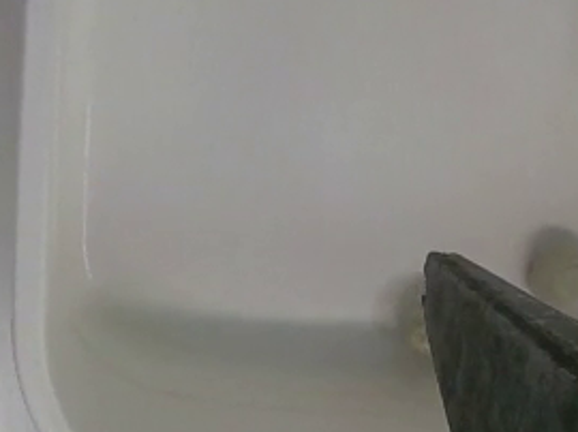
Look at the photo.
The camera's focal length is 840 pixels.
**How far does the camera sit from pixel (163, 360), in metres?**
About 0.344 metres.

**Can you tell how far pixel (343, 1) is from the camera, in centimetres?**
34.4 centimetres, roughly.

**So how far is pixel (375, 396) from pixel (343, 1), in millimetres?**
approx 172 millimetres

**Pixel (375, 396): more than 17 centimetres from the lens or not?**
yes

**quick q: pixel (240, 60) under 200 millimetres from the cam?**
no

